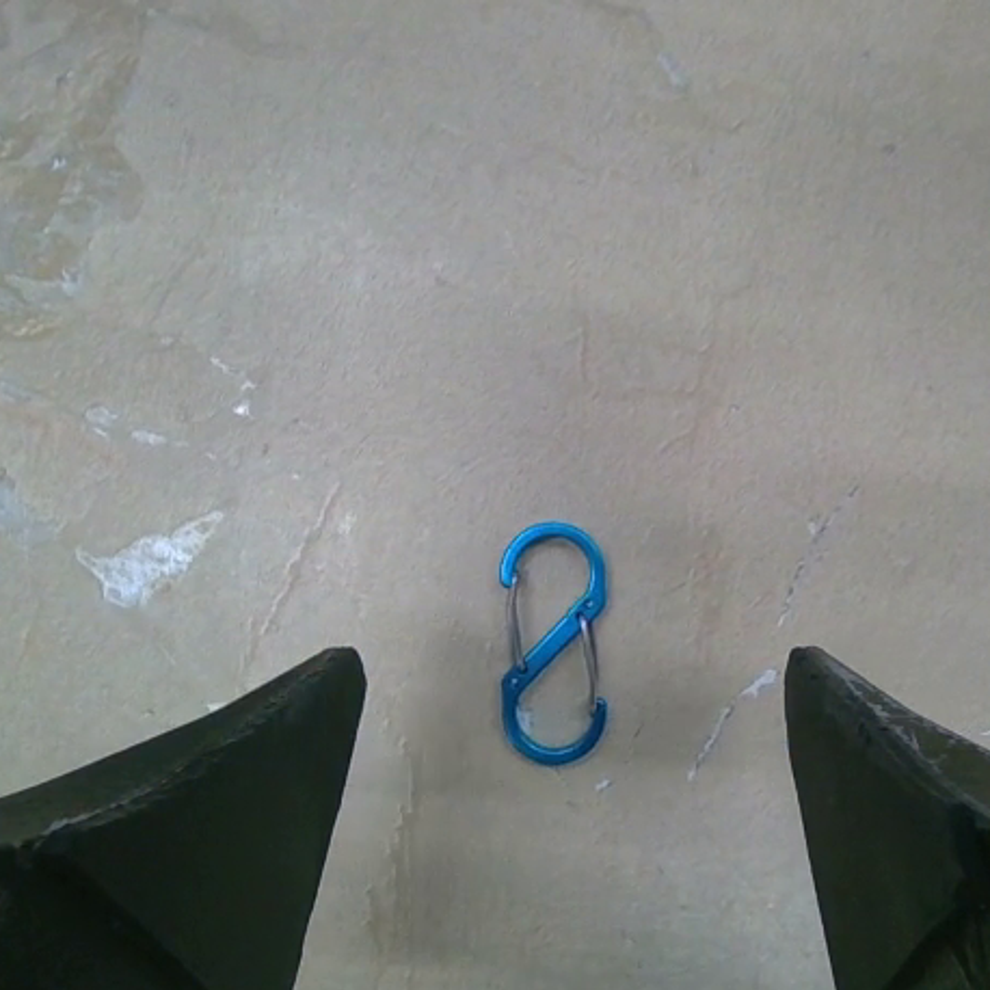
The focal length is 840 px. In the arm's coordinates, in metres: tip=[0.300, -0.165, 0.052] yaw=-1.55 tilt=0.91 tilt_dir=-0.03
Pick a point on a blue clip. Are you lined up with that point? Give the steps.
Blue clip: pixel (576, 625)
Spot straight below the gripper: (568, 653)
Error right in the picture: about 0.002 m
Error up in the picture: about 0.006 m
Picture right, in the arm's axes = (cos(yaw), sin(yaw)) = (cos(-1.55), sin(-1.55)) = (0.021, -1.000)
Picture up, in the arm's axes = (-sin(yaw), cos(yaw)) = (1.000, 0.021)
Move = error right * picture right + error up * picture up = 0.002 * (0.021, -1.000) + 0.006 * (1.000, 0.021) = (0.006, -0.002) m
Goal = tip + move = (0.300, -0.165) + (0.006, -0.002) = (0.306, -0.167) m
Distance to move = sqrt(0.006^2 + (-0.002)^2) = 0.006 m
Lined up (within 0.02 m)? 0.006 < 0.02, so yes
